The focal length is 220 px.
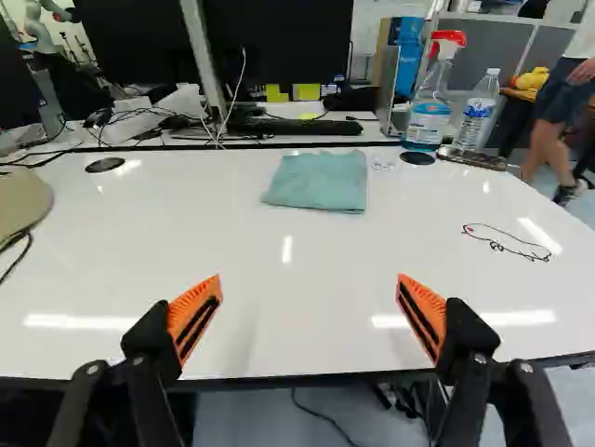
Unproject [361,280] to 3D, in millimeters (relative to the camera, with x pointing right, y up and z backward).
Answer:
(72, -63, -288)

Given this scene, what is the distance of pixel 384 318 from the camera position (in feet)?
0.814

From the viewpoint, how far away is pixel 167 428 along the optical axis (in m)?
0.079

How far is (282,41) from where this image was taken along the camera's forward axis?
0.638m

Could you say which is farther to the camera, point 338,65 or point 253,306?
point 338,65

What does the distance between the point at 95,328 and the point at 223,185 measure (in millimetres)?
312

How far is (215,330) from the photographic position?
234 mm

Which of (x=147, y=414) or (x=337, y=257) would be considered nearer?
(x=147, y=414)

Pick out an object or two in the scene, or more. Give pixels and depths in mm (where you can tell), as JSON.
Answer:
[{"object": "water bottle", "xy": [477, 109]}, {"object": "spray bottle", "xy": [429, 103], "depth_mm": 570}, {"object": "tabletop", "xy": [252, 237], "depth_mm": 344}, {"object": "green towel", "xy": [321, 182], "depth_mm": 473}, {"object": "keyboard", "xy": [297, 127], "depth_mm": 735}]

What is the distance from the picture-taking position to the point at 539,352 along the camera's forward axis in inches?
8.71

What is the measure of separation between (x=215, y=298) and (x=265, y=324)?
87 millimetres

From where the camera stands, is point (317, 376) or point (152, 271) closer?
point (317, 376)

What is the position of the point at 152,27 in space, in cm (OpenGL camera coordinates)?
(-39.6, 52.7, -55.3)

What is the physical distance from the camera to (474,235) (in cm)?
36.1

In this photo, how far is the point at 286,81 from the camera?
2.320 ft

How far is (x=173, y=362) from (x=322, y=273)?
0.201 meters

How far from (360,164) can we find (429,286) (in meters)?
0.342

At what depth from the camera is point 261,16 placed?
0.589m
